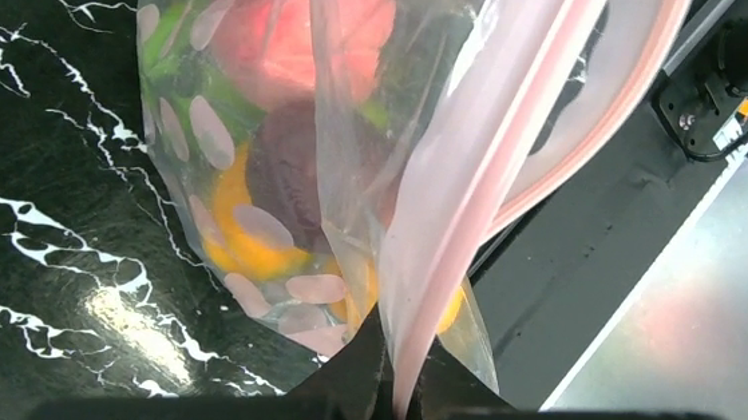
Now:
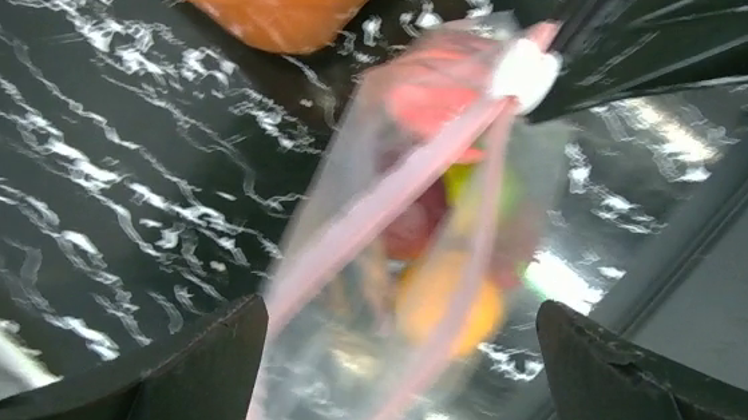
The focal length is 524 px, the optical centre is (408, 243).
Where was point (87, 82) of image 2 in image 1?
out of view
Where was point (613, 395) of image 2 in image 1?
on the gripper
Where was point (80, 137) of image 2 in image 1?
out of view
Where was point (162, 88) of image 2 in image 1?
out of view
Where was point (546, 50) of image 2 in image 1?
moved
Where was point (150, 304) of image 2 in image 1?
out of view
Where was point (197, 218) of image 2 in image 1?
out of view
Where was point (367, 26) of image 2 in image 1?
out of view
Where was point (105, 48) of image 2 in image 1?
out of view
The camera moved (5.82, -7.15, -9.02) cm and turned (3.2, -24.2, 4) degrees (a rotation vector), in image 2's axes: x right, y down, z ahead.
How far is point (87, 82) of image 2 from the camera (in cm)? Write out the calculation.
Same point in image 1: out of view, so can't triangulate
Depth: about 43.9 cm
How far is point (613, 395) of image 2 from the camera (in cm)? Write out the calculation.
Same point in image 1: it moves with the camera, so can't triangulate
Depth: about 10.1 cm
